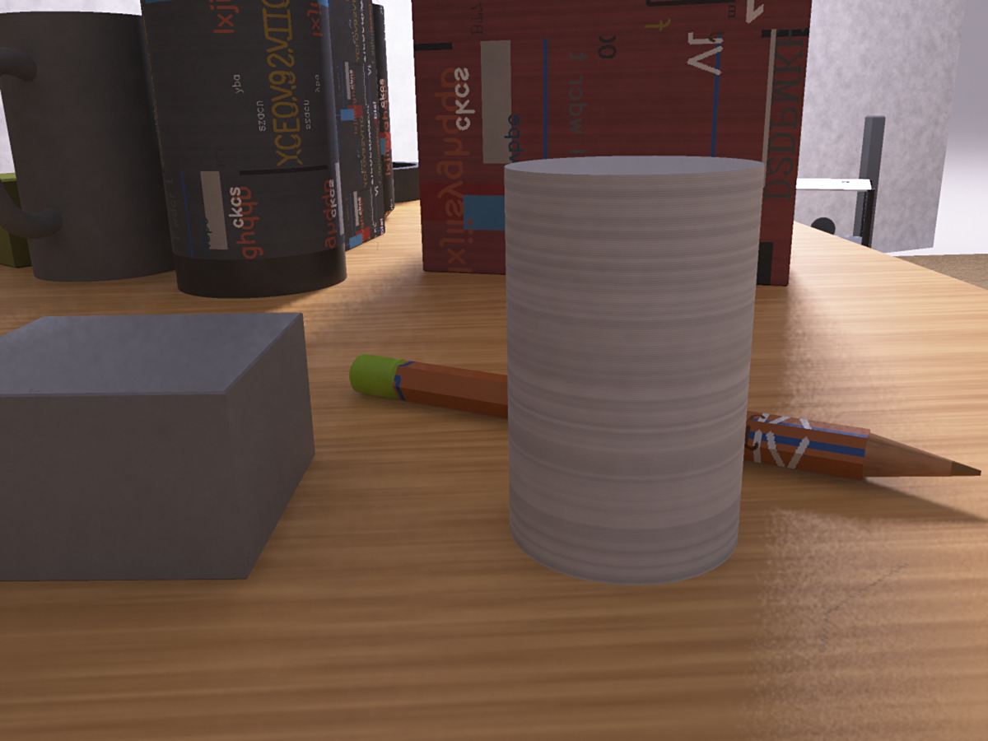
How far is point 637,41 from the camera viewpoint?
32.2 cm

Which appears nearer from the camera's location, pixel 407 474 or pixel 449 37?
pixel 407 474

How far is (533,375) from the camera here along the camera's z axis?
0.424 feet

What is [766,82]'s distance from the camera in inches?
12.31

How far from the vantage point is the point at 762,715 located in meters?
0.103

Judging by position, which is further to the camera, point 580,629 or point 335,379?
point 335,379

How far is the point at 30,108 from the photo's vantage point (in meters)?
0.348

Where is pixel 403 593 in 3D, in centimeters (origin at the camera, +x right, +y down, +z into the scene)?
(-1.4, 3.4, 13.0)

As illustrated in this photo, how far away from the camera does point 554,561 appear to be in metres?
0.135

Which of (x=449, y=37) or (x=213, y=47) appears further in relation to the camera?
(x=449, y=37)

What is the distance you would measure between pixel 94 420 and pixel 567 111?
251mm

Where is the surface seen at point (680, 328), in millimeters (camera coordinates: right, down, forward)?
(26, -6, 120)

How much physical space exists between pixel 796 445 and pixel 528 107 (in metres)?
0.215

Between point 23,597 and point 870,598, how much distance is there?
12.7 centimetres

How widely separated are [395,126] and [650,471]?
381.6 centimetres

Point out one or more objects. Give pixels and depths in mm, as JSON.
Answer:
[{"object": "cylinder", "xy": [629, 361], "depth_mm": 121}]

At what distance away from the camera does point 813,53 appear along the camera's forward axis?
4542 millimetres

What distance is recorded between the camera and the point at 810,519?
15.0 centimetres
